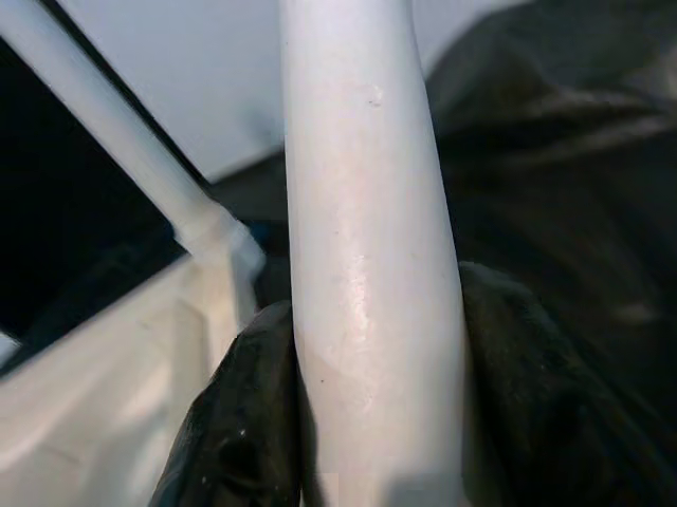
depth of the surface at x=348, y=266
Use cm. 7.4 cm
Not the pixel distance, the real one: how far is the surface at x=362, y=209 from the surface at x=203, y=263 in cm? 30.2 cm
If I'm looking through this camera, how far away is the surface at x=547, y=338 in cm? 6.2 cm
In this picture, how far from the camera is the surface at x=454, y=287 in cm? 7.7 cm
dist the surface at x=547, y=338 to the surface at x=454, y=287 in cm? 1.9 cm
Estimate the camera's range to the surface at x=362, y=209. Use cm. 7.7 cm
